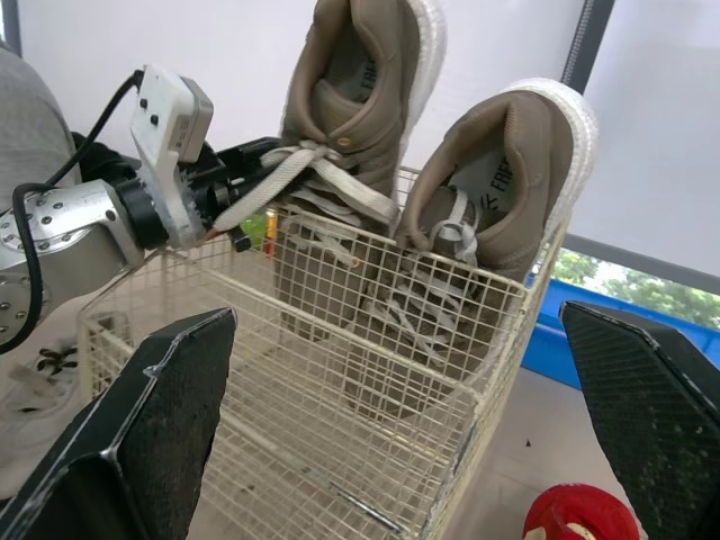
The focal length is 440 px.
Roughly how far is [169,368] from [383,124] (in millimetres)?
230

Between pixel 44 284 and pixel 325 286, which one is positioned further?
pixel 325 286

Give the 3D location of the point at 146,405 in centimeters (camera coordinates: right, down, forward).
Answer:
(-3.0, 1.9, 6.2)

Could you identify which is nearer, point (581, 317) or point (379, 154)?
point (581, 317)

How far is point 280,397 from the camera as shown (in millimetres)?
376

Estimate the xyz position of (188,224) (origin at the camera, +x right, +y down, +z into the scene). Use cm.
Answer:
(-9.9, -2.8, 25.5)

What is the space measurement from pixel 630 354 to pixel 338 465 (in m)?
0.285

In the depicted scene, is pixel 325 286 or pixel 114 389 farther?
pixel 325 286

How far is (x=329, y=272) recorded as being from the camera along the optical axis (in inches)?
12.46

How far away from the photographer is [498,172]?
265mm

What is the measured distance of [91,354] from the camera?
0.284 meters

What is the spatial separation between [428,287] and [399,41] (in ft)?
0.486

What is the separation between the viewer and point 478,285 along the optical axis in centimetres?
26.6

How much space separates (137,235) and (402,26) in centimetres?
19.8

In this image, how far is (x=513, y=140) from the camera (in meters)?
0.229

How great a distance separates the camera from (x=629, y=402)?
0.075 meters

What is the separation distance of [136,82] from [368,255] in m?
0.169

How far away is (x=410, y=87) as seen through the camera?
26.8cm

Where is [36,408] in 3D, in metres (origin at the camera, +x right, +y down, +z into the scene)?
(-0.209, 0.088, 0.283)

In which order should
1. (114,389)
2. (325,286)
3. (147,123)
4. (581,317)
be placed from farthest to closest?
(325,286) > (147,123) > (581,317) > (114,389)

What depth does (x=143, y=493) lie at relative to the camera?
0.061 meters

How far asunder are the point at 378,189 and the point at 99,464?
25.3 centimetres

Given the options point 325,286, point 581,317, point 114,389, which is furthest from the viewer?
point 325,286
